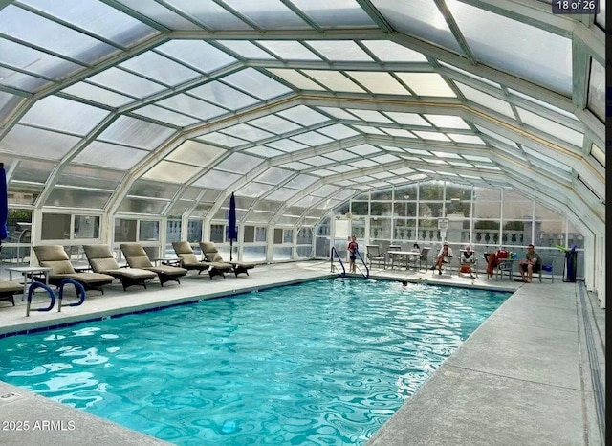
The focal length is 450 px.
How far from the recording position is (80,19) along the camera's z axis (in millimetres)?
6727

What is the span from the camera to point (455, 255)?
20594 millimetres

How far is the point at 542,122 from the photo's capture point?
685 cm

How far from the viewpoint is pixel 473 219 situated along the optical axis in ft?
66.3

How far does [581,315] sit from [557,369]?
4635 mm

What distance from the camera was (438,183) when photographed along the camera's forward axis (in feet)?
69.8

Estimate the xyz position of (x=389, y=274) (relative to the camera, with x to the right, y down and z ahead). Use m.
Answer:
(3.17, 1.94, 17.22)

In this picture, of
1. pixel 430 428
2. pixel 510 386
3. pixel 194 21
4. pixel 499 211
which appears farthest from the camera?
pixel 499 211

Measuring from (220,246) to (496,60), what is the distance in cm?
1375

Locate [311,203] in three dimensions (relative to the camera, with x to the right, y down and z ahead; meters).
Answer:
(0.25, -0.95, 22.02)

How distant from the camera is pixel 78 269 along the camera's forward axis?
10820mm

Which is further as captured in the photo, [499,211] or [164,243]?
[499,211]

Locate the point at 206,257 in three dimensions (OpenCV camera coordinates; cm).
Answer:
(-322, 113, 1466)

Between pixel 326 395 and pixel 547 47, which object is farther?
pixel 326 395

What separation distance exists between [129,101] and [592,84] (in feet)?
29.7

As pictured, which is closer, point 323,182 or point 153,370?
point 153,370

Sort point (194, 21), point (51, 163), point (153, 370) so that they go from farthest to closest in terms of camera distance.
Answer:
point (51, 163) → point (194, 21) → point (153, 370)

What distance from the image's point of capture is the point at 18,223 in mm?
10664

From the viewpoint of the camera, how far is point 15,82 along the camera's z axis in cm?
830

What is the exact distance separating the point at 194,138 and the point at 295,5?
23.7ft

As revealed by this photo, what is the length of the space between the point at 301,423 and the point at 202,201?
1249cm

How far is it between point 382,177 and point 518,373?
1607cm

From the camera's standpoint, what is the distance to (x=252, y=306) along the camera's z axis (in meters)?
10.5
